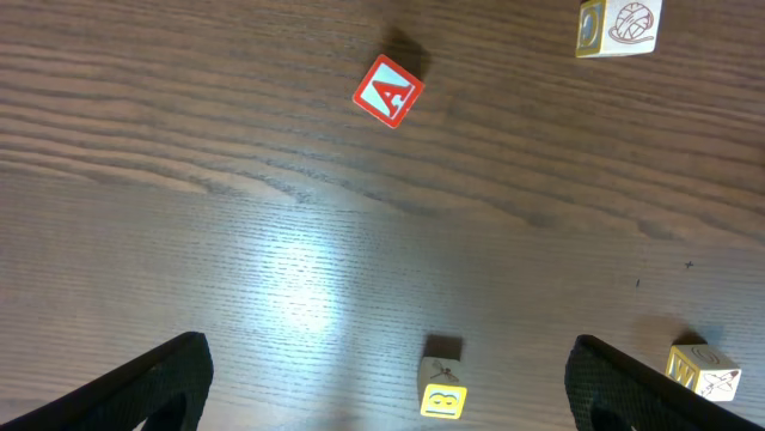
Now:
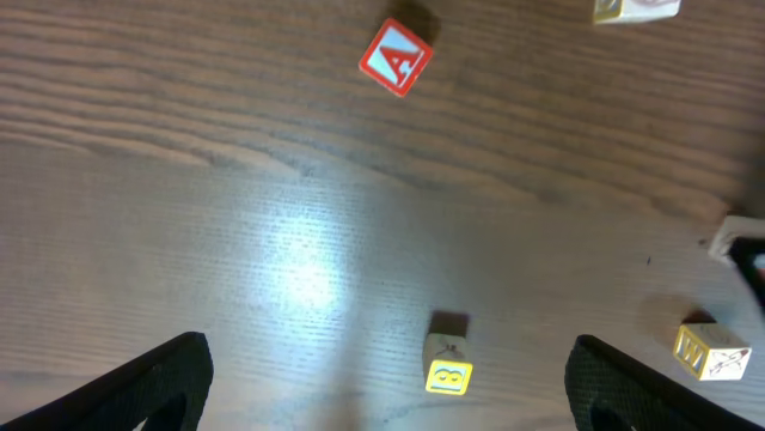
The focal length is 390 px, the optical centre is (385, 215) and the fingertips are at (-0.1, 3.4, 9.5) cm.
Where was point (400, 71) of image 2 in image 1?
[392, 104]
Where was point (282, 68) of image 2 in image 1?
[279, 100]
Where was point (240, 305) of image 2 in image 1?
[236, 330]
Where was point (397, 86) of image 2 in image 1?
[389, 118]
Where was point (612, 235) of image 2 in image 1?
[601, 258]
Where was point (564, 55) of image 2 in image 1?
[550, 87]
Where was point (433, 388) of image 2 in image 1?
[428, 412]
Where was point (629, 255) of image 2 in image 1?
[618, 278]
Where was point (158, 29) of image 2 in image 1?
[159, 63]
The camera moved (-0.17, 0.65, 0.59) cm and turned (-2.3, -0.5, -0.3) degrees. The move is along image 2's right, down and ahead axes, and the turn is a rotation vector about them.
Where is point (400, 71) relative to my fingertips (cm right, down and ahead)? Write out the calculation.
In image 1: (392, 104)
Lens distortion: small
With the camera's turn undone = (392, 104) rotated by (2.3, 0.5, 0.3) degrees = (396, 87)
Shift in y = 87 - 71 = 16 px
Pixels from centre = 87 - 215 = -128 px
Depth = (focal length · move down - pixels from centre · move ahead) / shift = (390 · 0.65 - (-128) · 0.59) / 16 = (253.5 - (-75.52)) / 16 = 329.02 / 16 = 20.6 cm
Right of the camera = (x - centre x) · depth / focal length = (400 - 385) · 20.6 / 390 = 0.8 cm
Down from the camera = (y - centre y) · depth / focal length = (71 - 215) · 20.6 / 390 = -7.6 cm
Offset = (right, down, depth) - fingertips = (0.8, -7.6, 20.6) - (-0.1, 3.4, 9.5) = (0.9, -11.0, 11.1) cm
Between the fingers? no
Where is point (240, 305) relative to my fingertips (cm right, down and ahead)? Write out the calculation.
In image 1: (236, 330)
Lens distortion: small
With the camera's turn undone = (236, 330) rotated by (2.3, 0.5, 0.3) degrees = (241, 312)
Shift in y = 312 - 305 = 7 px, too small to triangulate
Depth ≈ 29.3 cm
Right of the camera = (x - centre x) · depth / focal length = (240 - 385) · 29.3 / 390 = -10.9 cm
Down from the camera = (y - centre y) · depth / focal length = (305 - 215) · 29.3 / 390 = 6.8 cm
Offset = (right, down, depth) - fingertips = (-10.9, 6.8, 29.3) - (-0.1, 3.4, 9.5) = (-10.8, 3.4, 19.8) cm
Between the fingers? no
